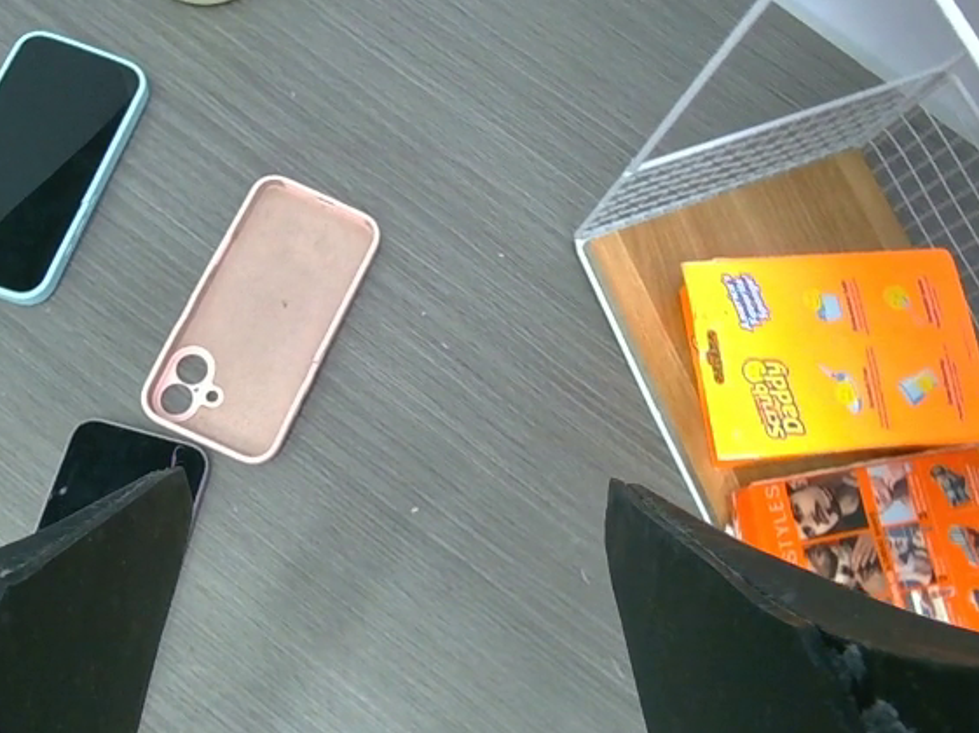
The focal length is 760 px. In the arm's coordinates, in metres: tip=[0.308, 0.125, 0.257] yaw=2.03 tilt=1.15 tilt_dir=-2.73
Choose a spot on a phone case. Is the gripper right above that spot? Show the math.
Phone case: pixel (257, 327)
Where the gripper would land: (350, 567)
Offset right in the picture ≈ -0.053 m
Offset up in the picture ≈ 0.125 m
Picture right, in the arm's axes = (cos(yaw), sin(yaw)) = (cos(2.03), sin(2.03)) = (-0.443, 0.896)
Picture up, in the arm's axes = (-sin(yaw), cos(yaw)) = (-0.896, -0.443)
Move = offset right * picture right + offset up * picture up = -0.053 * (-0.443, 0.896) + 0.125 * (-0.896, -0.443) = (-0.089, -0.103) m
New position = tip + move = (0.308, 0.125) + (-0.089, -0.103) = (0.219, 0.022) m
Length of the move = sqrt((-0.089)^2 + (-0.103)^2) = 0.136 m
Lined up (within 0.02 m)? 0.136 >= 0.02, so no
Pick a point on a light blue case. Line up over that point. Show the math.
Light blue case: pixel (25, 299)
Where the gripper would land: (350, 567)
Offset right in the picture ≈ -0.172 m
Offset up in the picture ≈ 0.132 m
Picture right, in the arm's axes = (cos(yaw), sin(yaw)) = (cos(2.03), sin(2.03)) = (-0.443, 0.896)
Picture up, in the arm's axes = (-sin(yaw), cos(yaw)) = (-0.896, -0.443)
Move = offset right * picture right + offset up * picture up = -0.172 * (-0.443, 0.896) + 0.132 * (-0.896, -0.443) = (-0.042, -0.213) m
New position = tip + move = (0.308, 0.125) + (-0.042, -0.213) = (0.266, -0.088) m
Length of the move = sqrt((-0.042)^2 + (-0.213)^2) = 0.217 m
Lined up to begin with (within 0.02 m)? 0.217 >= 0.02, so no
